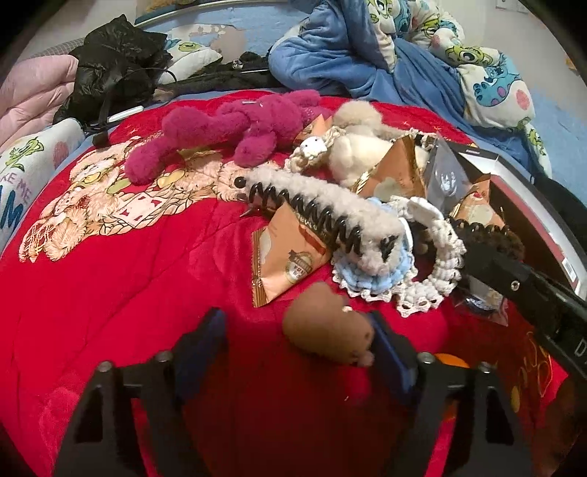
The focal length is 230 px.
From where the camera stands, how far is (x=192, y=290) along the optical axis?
11.9cm

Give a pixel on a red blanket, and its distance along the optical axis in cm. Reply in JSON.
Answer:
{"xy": [128, 294], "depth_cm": 11.1}

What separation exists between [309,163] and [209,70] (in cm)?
95.9

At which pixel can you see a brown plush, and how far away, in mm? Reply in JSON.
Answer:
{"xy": [328, 328], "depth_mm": 94}

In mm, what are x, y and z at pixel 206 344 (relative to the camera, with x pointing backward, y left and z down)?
(-81, 36, 38)

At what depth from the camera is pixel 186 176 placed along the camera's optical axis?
7.99 inches

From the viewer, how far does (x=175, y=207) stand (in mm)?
167

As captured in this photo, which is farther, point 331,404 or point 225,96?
point 225,96

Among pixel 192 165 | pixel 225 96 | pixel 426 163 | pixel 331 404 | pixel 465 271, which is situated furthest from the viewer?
pixel 225 96

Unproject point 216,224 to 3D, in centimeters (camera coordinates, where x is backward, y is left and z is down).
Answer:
(-15.7, 5.7, -2.0)

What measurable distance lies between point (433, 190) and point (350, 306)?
11.4 cm

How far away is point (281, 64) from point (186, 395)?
0.753m

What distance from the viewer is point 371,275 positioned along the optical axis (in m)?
0.111

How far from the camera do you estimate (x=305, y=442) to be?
0.237ft

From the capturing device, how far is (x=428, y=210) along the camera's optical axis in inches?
4.49

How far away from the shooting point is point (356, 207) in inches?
4.72

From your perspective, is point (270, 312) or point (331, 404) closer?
point (331, 404)

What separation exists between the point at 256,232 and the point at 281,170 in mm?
50

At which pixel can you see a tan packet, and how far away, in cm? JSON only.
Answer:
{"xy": [286, 261], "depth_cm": 12.0}

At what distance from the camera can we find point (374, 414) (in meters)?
0.081
